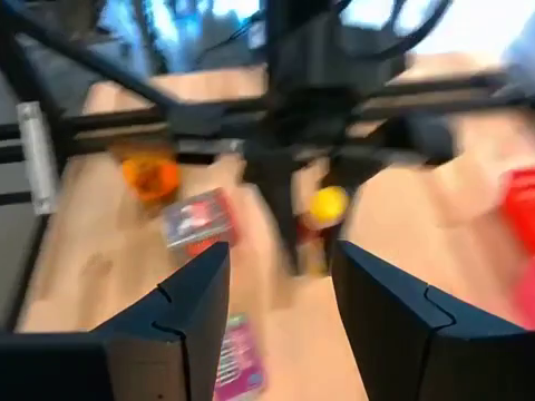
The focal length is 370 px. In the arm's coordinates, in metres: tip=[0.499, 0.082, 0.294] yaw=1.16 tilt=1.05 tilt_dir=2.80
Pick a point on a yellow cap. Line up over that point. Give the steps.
Yellow cap: at (329, 201)
Where the gripper would land: below the image
Gap right in the image ≈ 0.022 m
Gap up in the image ≈ 0.064 m
Image right, in the arm's axes = (cos(yaw), sin(yaw)) = (cos(1.16), sin(1.16)) = (0.399, 0.917)
Image up, in the arm's axes = (-sin(yaw), cos(yaw)) = (-0.917, 0.399)
Move = gap right × image right + gap up × image up = 0.022 × (0.399, 0.917) + 0.064 × (-0.917, 0.399) = (-0.050, 0.046) m
New position = tip + move = (0.499, 0.082) + (-0.050, 0.046) = (0.449, 0.128) m
Distance to move = √((-0.050)² + 0.046²) = 0.068 m
Lined up already (within 0.02 m)? 0.068 ≥ 0.02, so no
